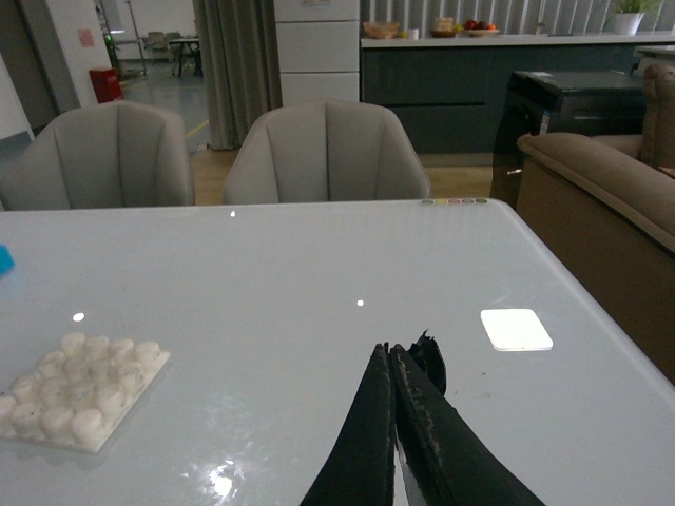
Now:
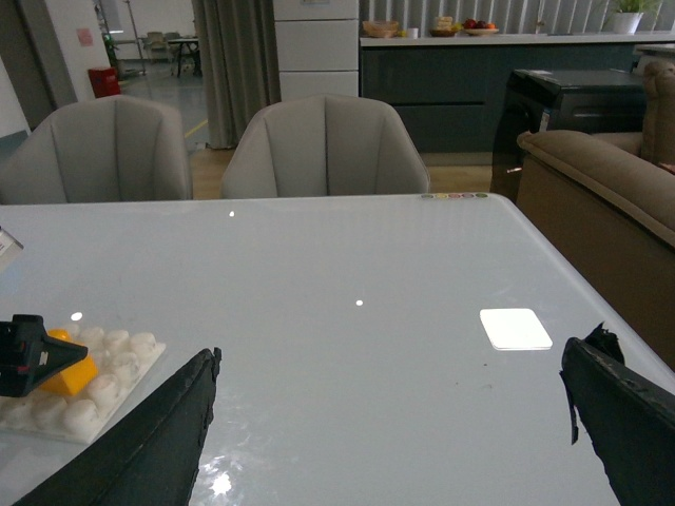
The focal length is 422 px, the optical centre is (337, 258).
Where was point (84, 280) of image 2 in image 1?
[89, 288]
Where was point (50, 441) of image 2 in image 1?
[58, 450]
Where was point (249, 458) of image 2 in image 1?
[252, 467]
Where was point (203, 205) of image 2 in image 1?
[205, 210]
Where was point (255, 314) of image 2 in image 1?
[258, 322]
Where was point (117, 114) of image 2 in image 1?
[119, 120]
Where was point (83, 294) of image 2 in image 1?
[88, 301]
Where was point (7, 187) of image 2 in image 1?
[11, 191]
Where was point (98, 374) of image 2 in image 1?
[104, 384]
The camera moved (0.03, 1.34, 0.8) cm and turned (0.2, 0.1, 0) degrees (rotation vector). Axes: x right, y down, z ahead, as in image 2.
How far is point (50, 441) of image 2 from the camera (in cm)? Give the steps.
Same point in image 1: (58, 450)
Lens distortion: small
Corrected for the turn = (58, 450) rotated by (-0.2, -0.1, 0) degrees = (56, 452)
Parallax in y = 452 - 441 = 11 px
Pixels from centre = 452 - 258 = 194 px
Depth = (focal length · move down - pixels from centre · move ahead) / parallax = (422 · 1.34 - 194 · 0.8) / 11 = (565.48 - 155.2) / 11 = 410.28 / 11 = 37.3 cm
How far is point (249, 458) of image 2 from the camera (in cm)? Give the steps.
Same point in image 1: (252, 467)
Lens distortion: small
Corrected for the turn = (252, 467) rotated by (-0.2, -0.1, 0) degrees = (251, 469)
Parallax in y = 469 - 458 = 11 px
Pixels from centre = 469 - 258 = 211 px
Depth = (focal length · move down - pixels from centre · move ahead) / parallax = (422 · 1.34 - 211 · 0.8) / 11 = (565.48 - 168.8) / 11 = 396.68 / 11 = 36.1 cm
